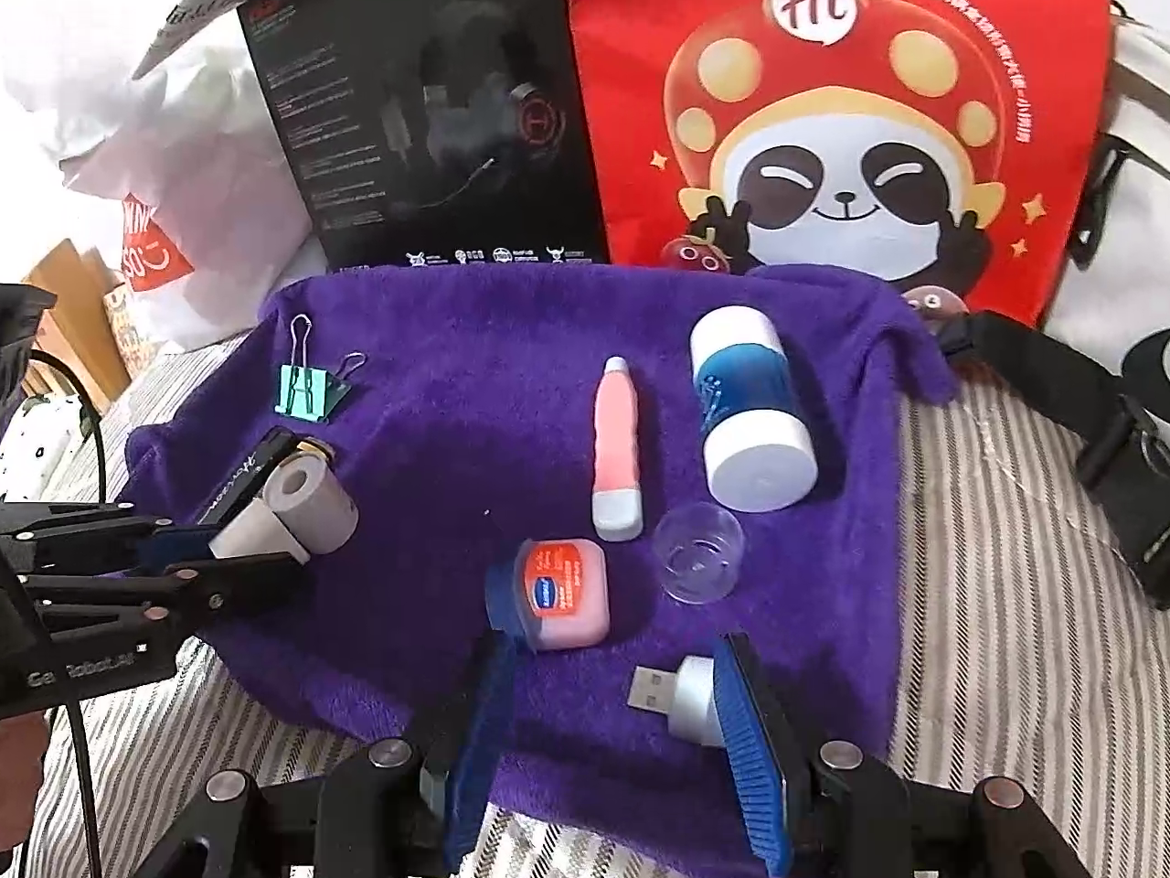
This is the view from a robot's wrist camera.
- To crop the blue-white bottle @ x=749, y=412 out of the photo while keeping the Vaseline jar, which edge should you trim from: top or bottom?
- top
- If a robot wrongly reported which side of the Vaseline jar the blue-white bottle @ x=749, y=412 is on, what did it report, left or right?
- left
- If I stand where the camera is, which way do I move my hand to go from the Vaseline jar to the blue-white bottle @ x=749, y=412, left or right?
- right
